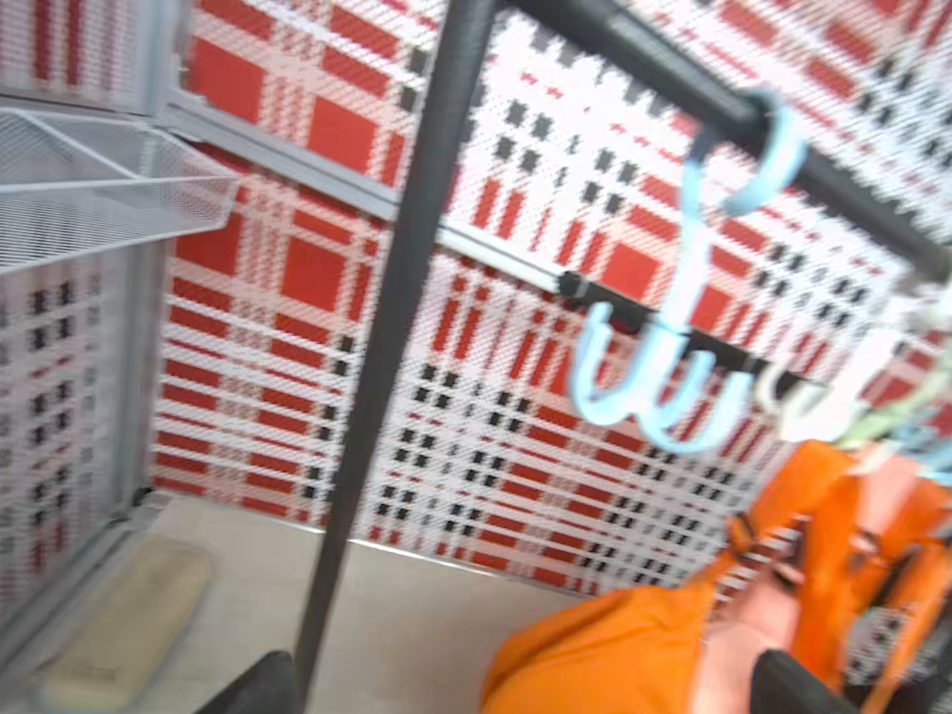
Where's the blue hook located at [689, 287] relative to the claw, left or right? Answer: Right, as far as I can tell.
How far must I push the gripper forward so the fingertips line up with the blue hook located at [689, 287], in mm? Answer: 122 mm in the pointing direction.
